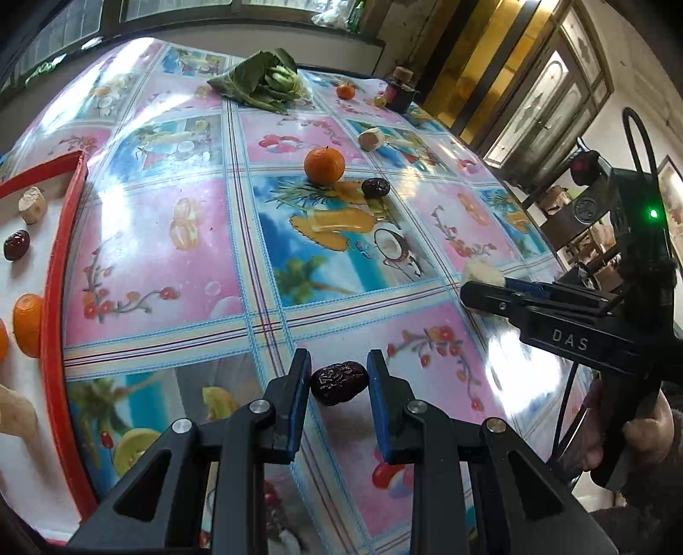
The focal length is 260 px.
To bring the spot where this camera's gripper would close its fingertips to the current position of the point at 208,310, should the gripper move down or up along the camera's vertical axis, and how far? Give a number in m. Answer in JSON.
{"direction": "up", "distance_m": 0.022}

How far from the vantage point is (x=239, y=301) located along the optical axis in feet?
0.47

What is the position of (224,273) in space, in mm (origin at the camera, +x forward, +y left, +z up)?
(149, 69, 9)

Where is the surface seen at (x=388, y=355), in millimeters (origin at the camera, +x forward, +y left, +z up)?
(154, -30, -41)

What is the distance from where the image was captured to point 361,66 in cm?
103.4

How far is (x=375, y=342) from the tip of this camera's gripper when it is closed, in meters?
0.03

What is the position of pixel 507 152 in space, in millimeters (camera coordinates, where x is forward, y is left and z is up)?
(2157, -1851, 1492)

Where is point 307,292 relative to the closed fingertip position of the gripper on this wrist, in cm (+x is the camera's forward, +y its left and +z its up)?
(2.9, 1.9, 3.2)

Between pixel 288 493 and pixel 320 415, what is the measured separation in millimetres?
46

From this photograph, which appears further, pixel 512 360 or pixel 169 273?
pixel 512 360

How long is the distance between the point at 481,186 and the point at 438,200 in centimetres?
13.8

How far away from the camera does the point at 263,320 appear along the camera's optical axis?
0.14 meters

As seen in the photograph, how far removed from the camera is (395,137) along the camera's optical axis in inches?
13.08

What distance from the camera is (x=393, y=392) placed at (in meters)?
0.08

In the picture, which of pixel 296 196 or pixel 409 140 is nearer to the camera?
pixel 296 196

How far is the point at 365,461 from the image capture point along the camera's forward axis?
0.12 metres

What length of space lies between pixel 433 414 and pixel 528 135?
3265 mm

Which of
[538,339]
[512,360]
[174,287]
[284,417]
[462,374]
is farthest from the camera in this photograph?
[512,360]

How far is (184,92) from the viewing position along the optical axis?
0.844 ft

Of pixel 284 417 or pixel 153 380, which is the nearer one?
pixel 284 417

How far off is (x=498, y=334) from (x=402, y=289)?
0.10 meters

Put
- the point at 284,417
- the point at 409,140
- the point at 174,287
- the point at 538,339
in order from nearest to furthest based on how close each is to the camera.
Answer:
the point at 284,417 → the point at 538,339 → the point at 174,287 → the point at 409,140

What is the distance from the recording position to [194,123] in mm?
225

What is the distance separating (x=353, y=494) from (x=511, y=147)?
3.19 m

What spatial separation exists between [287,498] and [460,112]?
1605 mm

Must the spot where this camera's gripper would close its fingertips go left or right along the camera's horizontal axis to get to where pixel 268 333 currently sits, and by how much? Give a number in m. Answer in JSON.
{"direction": "left", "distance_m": 0.038}

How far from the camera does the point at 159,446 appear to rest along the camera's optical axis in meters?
0.05
